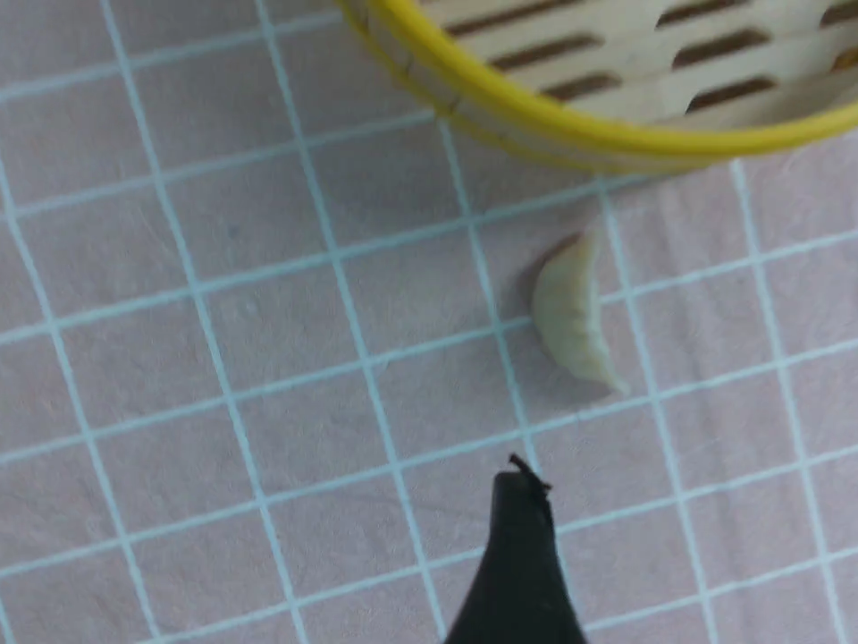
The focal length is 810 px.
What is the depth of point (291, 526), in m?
0.290
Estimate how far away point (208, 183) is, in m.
0.279
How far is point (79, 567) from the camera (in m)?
0.284
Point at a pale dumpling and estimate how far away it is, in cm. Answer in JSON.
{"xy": [564, 302], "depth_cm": 29.2}
